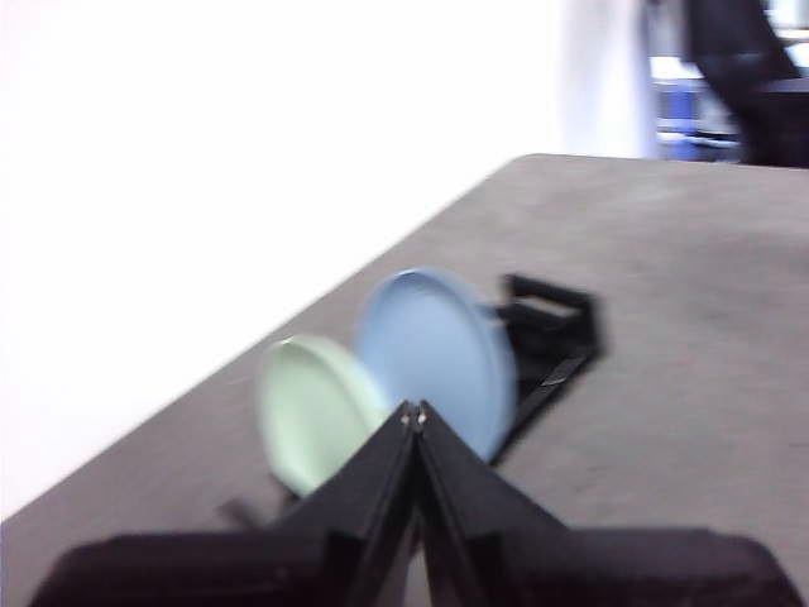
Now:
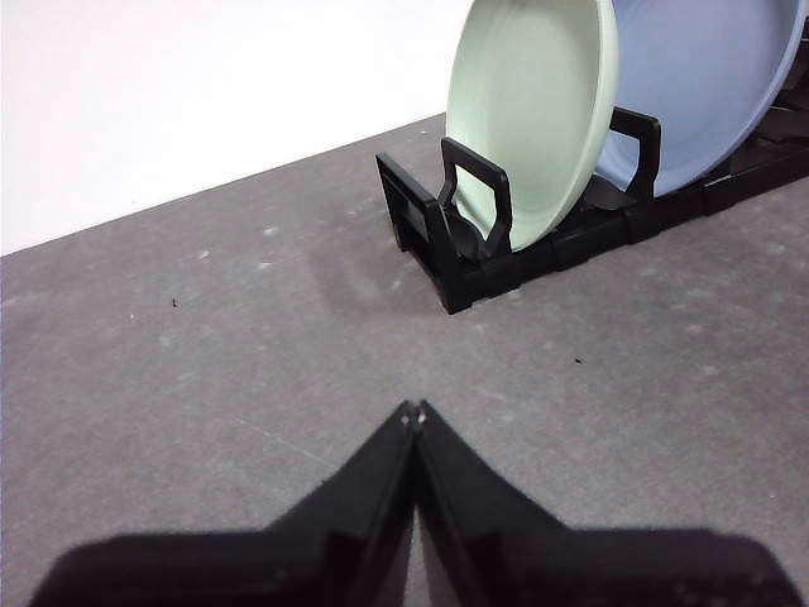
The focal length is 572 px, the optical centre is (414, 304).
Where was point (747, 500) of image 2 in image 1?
out of view
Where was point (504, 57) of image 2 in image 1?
[301, 400]
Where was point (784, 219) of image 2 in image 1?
[530, 471]
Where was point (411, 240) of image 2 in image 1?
hidden
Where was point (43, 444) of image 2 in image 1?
out of view
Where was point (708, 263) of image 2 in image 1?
hidden
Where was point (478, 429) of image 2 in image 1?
out of view
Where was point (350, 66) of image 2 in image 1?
[147, 345]
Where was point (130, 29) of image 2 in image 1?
out of view
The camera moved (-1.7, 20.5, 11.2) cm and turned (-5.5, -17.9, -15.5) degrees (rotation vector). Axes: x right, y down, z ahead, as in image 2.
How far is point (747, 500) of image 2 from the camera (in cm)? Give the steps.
Same point in image 1: out of view, so can't triangulate
Depth by eye ≈ 22.2 cm
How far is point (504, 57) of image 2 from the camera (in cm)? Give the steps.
Same point in image 1: (301, 400)
Lens distortion: small
With the camera's turn undone = (301, 400) rotated by (5.5, 17.9, 15.5) degrees = (466, 334)
Shift in y = 334 − 57 = 277 px
Pixels from centre = 334 − 304 = 30 px
Depth = (focal length × move down − pixels from centre × move ahead) ÷ shift = (572 × 20.5 − 30 × 11.2) ÷ 277 = (11726 − 336) ÷ 277 = 11390 ÷ 277 = 41.1 cm
